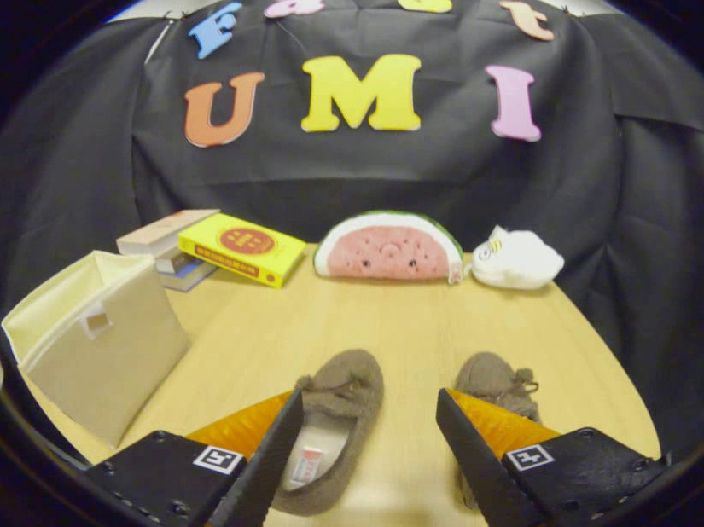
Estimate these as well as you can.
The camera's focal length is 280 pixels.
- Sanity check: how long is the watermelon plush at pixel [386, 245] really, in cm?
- 27.9 centimeters
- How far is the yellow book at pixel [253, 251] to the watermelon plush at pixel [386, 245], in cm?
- 28.2 centimeters
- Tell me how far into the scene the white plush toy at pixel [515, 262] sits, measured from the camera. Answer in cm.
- 48.7 centimeters
